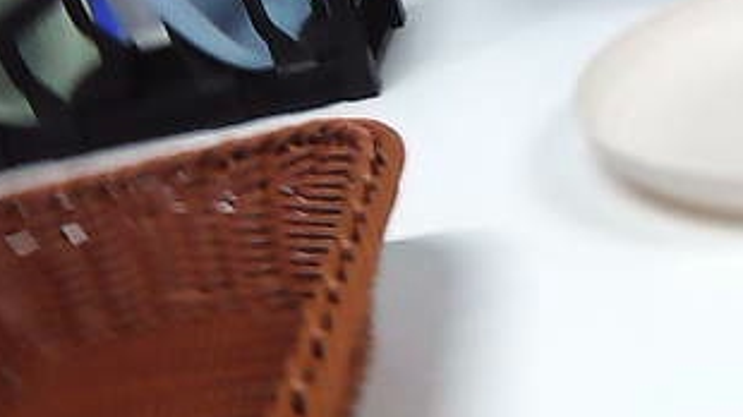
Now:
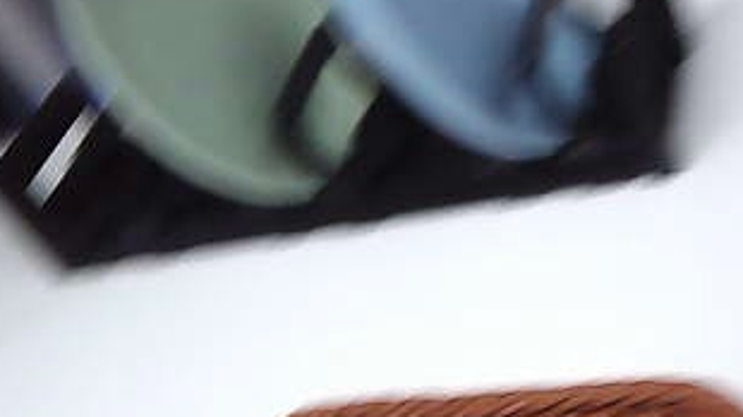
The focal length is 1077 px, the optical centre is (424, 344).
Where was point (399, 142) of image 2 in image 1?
[125, 89]
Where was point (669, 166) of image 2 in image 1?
[372, 90]
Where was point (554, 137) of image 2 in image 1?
[264, 57]
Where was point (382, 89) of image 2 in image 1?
[114, 51]
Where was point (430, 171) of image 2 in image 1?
[150, 104]
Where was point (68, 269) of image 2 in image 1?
out of view
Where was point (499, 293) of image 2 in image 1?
hidden
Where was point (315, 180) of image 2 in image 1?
[33, 109]
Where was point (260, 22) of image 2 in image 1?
out of view
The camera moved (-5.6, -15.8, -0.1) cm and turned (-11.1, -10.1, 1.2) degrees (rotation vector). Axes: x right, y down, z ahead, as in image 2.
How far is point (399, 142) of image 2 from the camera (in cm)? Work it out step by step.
Same point in image 1: (125, 89)
Lens distortion: small
Without the rotation = (125, 89) rotated by (11.1, 10.1, -1.2) degrees = (302, -127)
Parallax in y = -127 - 142 = -269 px
Pixels from centre = -127 - 344 = -471 px
Depth = (focal length * move down - pixels from centre * move ahead) / parallax = (1077 * (-15.8) - (-471) * (-0.1)) / (-269) = (-17016.6 - 47.1) / (-269) = -17063.7 / (-269) = 63.4 cm
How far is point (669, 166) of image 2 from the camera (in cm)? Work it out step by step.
Same point in image 1: (372, 90)
Lens distortion: small
Without the rotation = (372, 90) rotated by (11.1, 10.1, -1.2) degrees = (558, -148)
Parallax in y = -148 - 166 = -314 px
Pixels from centre = -148 - 344 = -492 px
Depth = (focal length * move down - pixels from centre * move ahead) / parallax = (1077 * (-15.8) - (-492) * (-0.1)) / (-314) = (-17016.6 - 49.2) / (-314) = -17065.8 / (-314) = 54.3 cm
